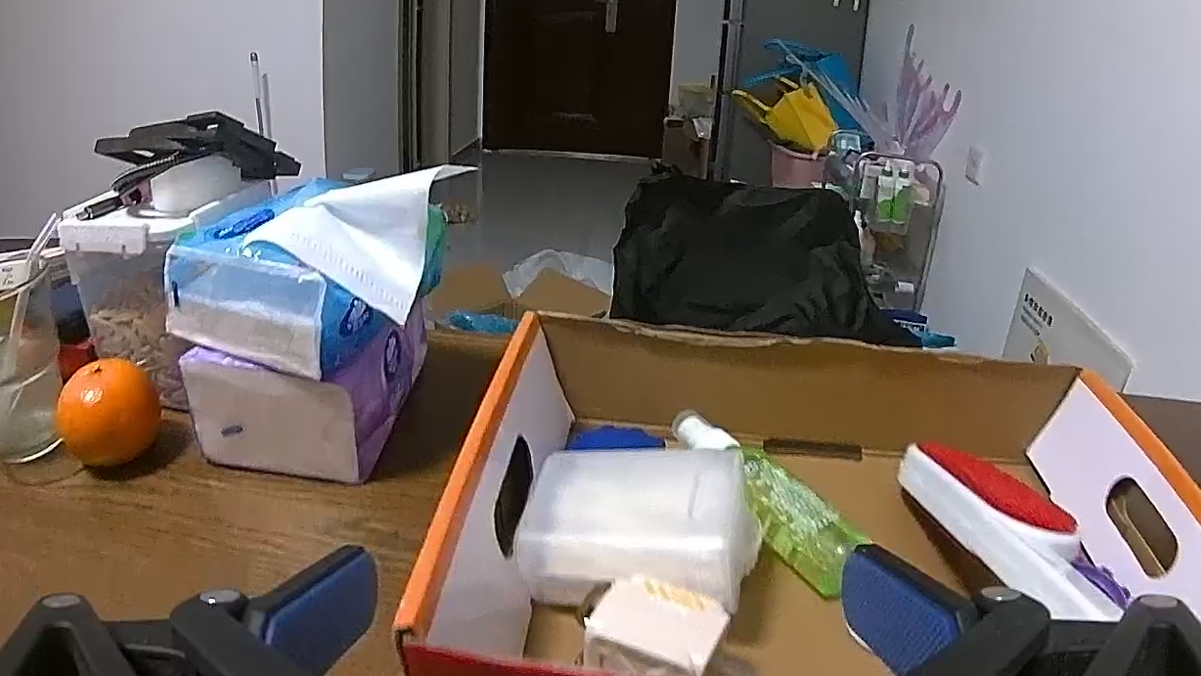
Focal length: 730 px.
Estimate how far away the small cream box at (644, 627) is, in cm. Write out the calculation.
Physical span ≈ 4.3 cm
Edges: (589, 617), (719, 642)
Span in pixels = √((719 - 589)² + (642 - 617)²) = 132 px
Depth = focal length · physical span / span in pixels = 730 · 4.3 / 132 = 23.8 cm
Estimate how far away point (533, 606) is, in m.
0.280
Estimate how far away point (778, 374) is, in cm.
38.2
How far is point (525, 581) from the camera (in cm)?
27.2
